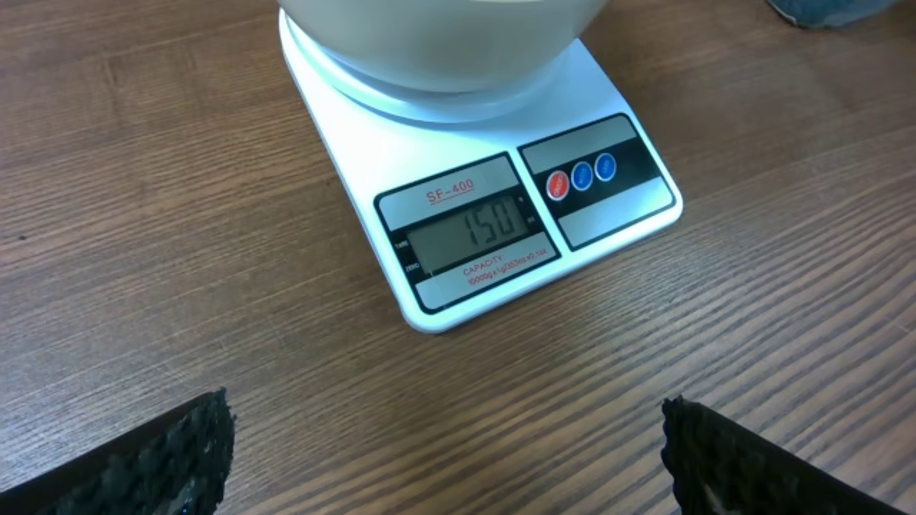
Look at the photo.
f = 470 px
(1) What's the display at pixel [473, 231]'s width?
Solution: 2.0 centimeters
